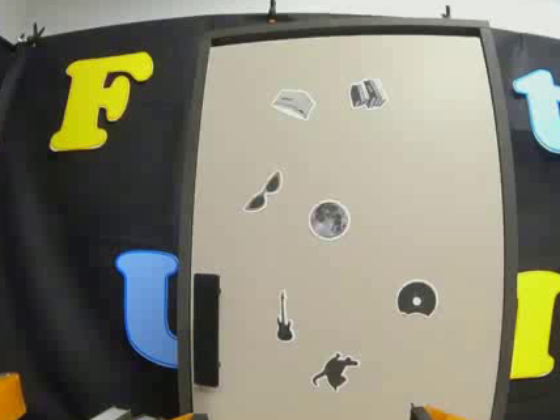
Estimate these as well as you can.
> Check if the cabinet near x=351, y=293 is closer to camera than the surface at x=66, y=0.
yes
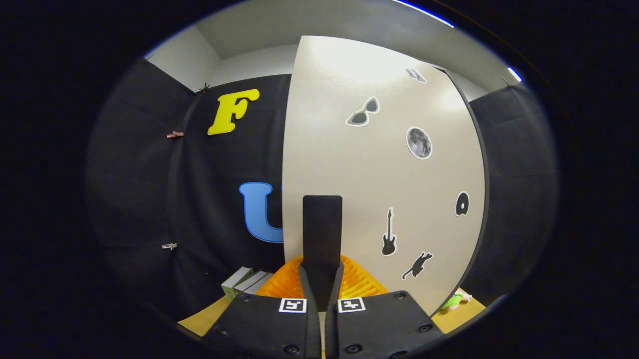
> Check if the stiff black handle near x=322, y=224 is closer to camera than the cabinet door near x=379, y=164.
yes
